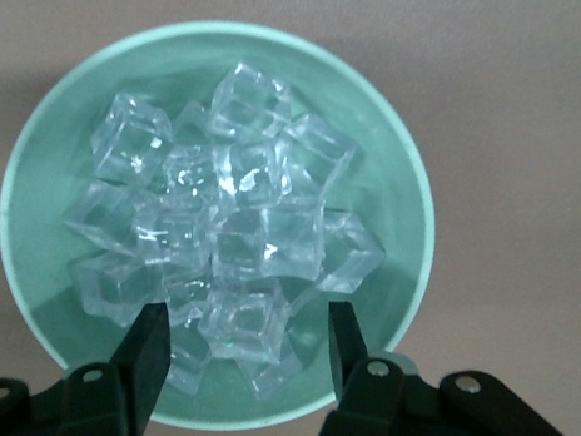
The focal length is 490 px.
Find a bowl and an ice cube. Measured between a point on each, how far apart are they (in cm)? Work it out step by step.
Bowl: pixel (174, 63), depth ≈ 15.3 cm
Ice cube: pixel (117, 282), depth ≈ 17.1 cm
Offset across the image ≈ 7.8 cm
Depth offset = 17.1 - 15.3 = 1.8 cm
Distance = √(offset across the image² + depth offset²) = √(7.8² + 1.8²) = 8.0 cm
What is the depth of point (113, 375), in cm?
11.3
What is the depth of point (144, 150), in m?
0.17
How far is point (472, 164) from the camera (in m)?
0.20
